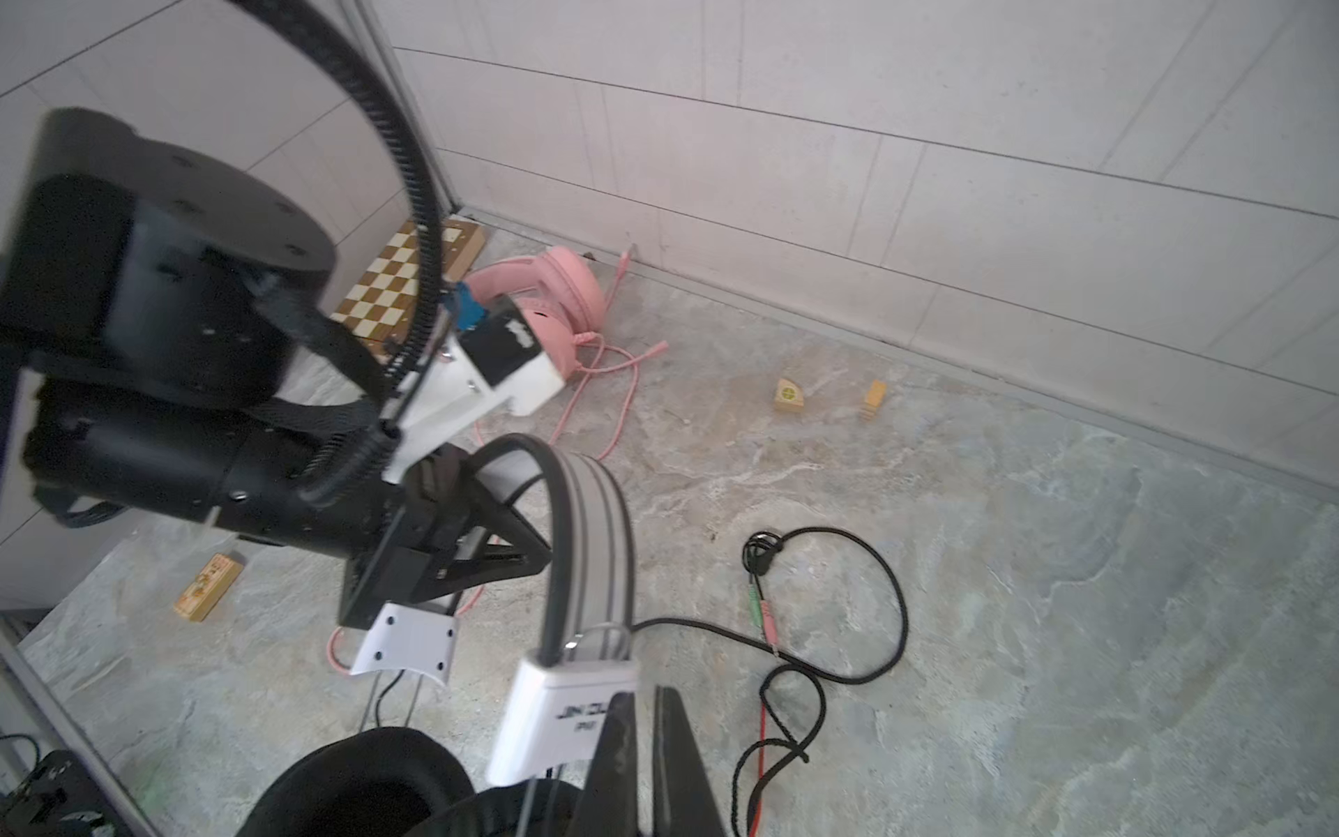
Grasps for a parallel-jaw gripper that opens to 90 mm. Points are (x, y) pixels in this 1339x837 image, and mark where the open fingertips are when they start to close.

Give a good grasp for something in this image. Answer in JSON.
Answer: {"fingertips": [[766, 392], [812, 403]]}

